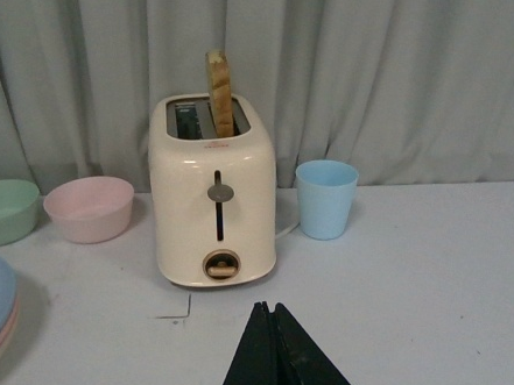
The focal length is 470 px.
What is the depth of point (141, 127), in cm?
64.9
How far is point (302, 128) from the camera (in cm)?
65.0
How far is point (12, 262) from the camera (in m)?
0.575
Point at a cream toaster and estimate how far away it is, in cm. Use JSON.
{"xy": [213, 185], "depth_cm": 43.4}
